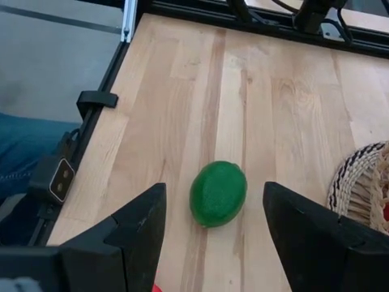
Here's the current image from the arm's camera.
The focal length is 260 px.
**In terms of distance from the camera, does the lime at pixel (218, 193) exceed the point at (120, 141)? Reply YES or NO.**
NO

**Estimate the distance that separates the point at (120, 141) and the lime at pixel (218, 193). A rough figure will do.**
167mm

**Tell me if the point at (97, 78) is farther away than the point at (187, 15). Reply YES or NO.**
YES

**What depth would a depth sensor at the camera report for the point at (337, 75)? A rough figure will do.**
531mm

